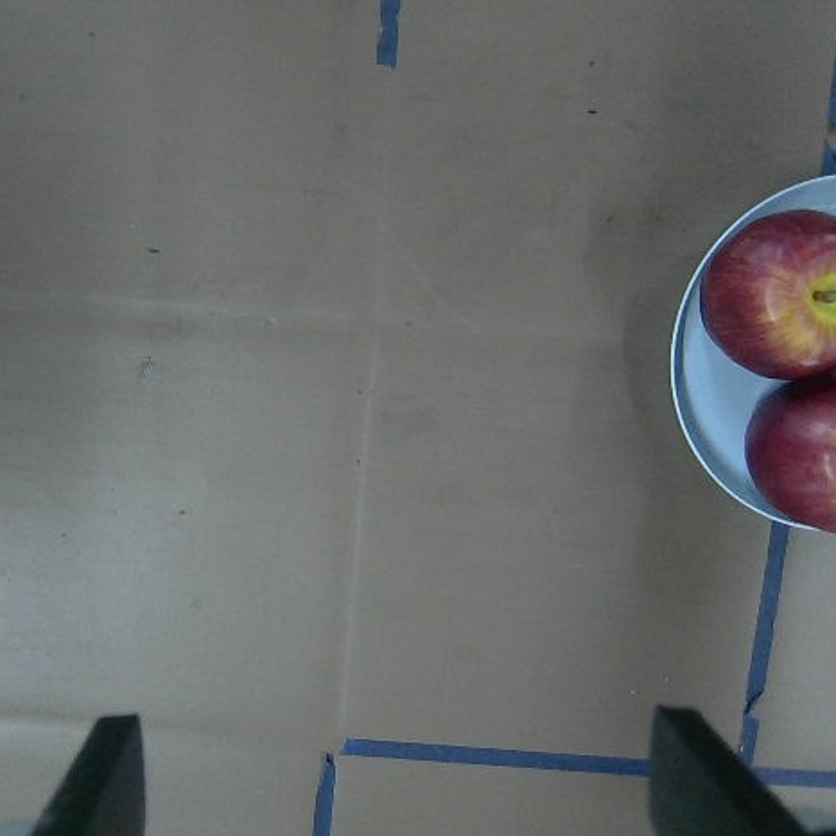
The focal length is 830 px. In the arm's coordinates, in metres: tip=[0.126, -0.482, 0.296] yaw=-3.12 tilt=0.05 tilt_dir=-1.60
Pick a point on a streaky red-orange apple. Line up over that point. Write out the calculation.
Streaky red-orange apple: at (799, 287)
Where the gripper would land: (356, 508)
Gap right in the picture ≈ 0.196 m
Gap up in the picture ≈ 0.107 m
Picture right, in the arm's axes = (cos(yaw), sin(yaw)) = (cos(-3.12), sin(-3.12)) = (-1.000, -0.022)
Picture up, in the arm's axes = (-sin(yaw), cos(yaw)) = (0.022, -1.000)
Move = gap right · picture right + gap up · picture up = 0.196 · (-1.000, -0.022) + 0.107 · (0.022, -1.000) = (-0.194, -0.111) m
Target = tip + move = (0.126, -0.482) + (-0.194, -0.111) = (-0.068, -0.593) m
Length of the move = √((-0.194)² + (-0.111)²) = 0.224 m
Lined up already (within 0.02 m)? 0.224 ≥ 0.02, so no
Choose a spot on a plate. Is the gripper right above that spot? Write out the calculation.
Plate: at (718, 393)
Where the gripper would land: (356, 508)
Gap right in the picture ≈ 0.190 m
Gap up in the picture ≈ 0.059 m
Picture right, in the arm's axes = (cos(yaw), sin(yaw)) = (cos(-3.12), sin(-3.12)) = (-1.000, -0.022)
Picture up, in the arm's axes = (-sin(yaw), cos(yaw)) = (0.022, -1.000)
Move = gap right · picture right + gap up · picture up = 0.190 · (-1.000, -0.022) + 0.059 · (0.022, -1.000) = (-0.189, -0.063) m
Target = tip + move = (0.126, -0.482) + (-0.189, -0.063) = (-0.063, -0.545) m
Length of the move = √((-0.189)² + (-0.063)²) = 0.199 m
Lined up (within 0.02 m)? 0.199 ≥ 0.02, so no
